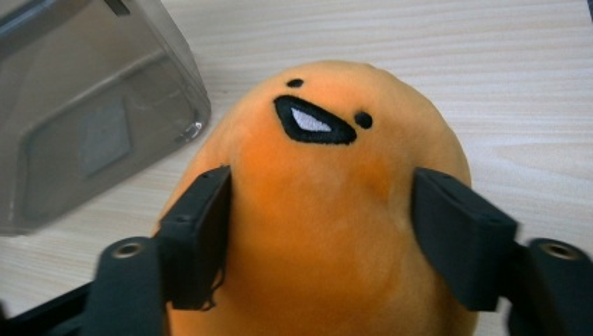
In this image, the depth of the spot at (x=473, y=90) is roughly 7.7 in.
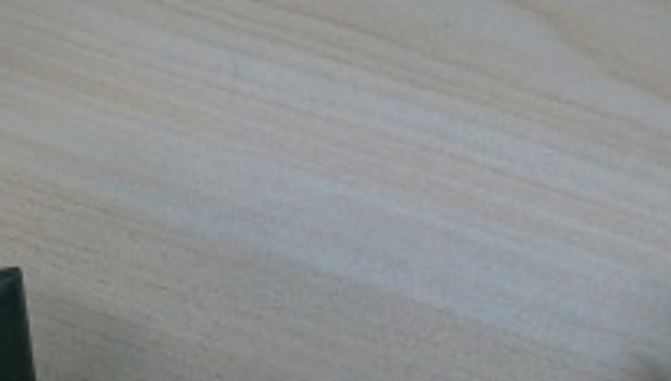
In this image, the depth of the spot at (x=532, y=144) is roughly 4.8 in.
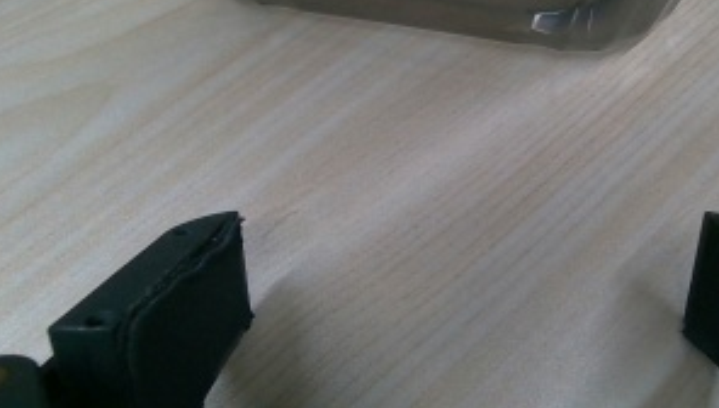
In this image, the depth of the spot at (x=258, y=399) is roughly 3.9 in.
